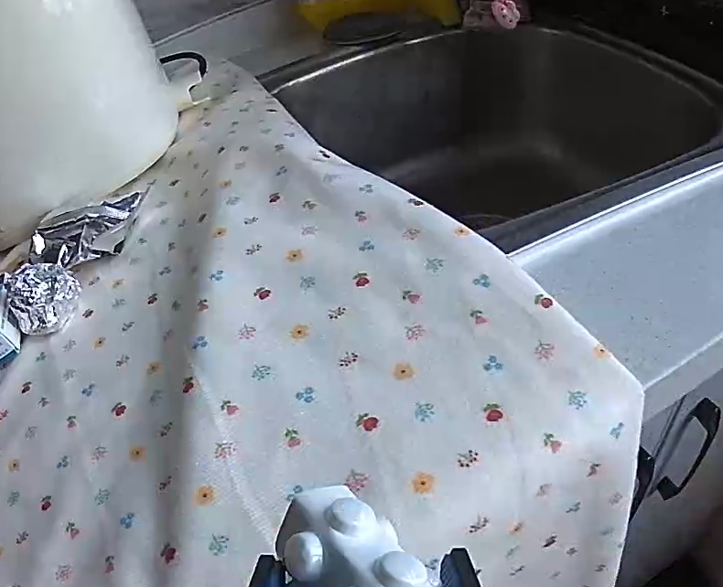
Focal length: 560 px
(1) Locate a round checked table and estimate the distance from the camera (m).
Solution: The camera can't see the round checked table from here.
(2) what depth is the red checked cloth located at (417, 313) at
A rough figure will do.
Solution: There isn't a red checked cloth in this view.
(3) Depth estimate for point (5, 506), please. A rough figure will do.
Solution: 0.22 m.
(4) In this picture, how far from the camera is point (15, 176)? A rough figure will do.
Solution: 0.35 m.
